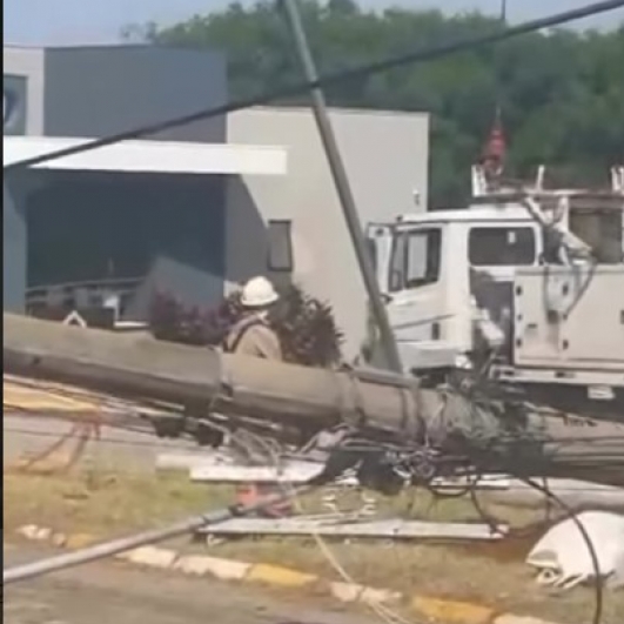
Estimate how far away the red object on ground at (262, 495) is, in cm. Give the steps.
Edges: (236, 500), (292, 504)
Real size ≈ 22.4 cm
Size in the image = √((292 − 236)² + (504 − 500)²) = 56 px
Focal length ≈ 4870 px
Distance = focal length × real size / size in the image = 4870 × 22.4 / 56 = 1948.0 cm
